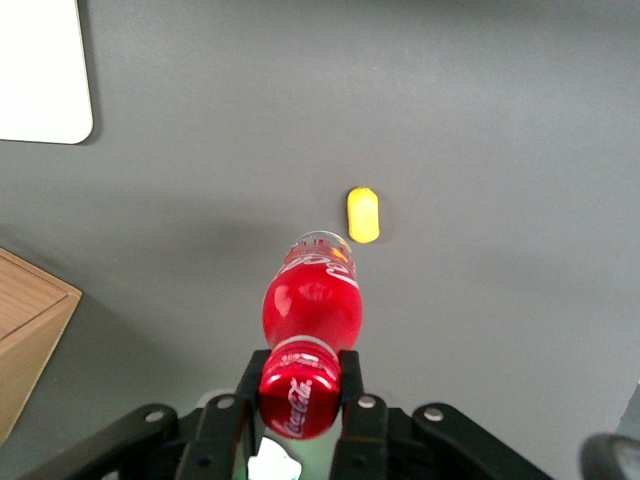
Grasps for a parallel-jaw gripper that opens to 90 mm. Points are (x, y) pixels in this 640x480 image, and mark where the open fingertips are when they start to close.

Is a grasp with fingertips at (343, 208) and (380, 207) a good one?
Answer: Yes

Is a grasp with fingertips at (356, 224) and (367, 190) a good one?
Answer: No

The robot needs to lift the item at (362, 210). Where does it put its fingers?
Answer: [[340, 213], [383, 211]]

